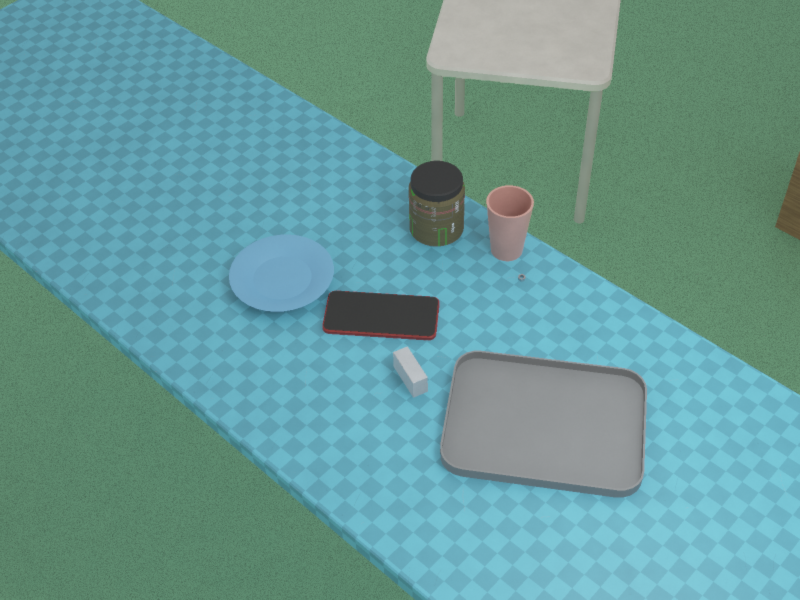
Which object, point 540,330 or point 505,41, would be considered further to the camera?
point 505,41

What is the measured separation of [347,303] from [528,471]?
1.169 feet

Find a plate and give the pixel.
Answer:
(281, 273)

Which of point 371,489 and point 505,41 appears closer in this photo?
point 371,489

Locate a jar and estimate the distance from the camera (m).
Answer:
[436, 203], 1.537 m

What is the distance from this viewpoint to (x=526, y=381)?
4.710ft

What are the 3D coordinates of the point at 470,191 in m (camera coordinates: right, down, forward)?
(0.191, -0.294, 2.987)

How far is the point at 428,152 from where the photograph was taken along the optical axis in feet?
10.160

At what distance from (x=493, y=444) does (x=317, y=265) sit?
15.10 inches

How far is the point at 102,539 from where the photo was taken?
2312 millimetres

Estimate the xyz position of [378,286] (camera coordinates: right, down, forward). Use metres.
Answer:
(-0.030, -0.019, 1.556)

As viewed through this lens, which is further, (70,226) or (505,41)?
(505,41)

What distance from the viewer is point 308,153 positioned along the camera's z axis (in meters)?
1.747

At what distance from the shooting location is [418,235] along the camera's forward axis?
5.231ft

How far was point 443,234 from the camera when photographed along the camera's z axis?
1.580m

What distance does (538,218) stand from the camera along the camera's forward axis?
2.913 m

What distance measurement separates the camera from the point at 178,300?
1.547 meters

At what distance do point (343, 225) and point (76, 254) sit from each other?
392 millimetres

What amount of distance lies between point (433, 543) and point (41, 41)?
121.3cm
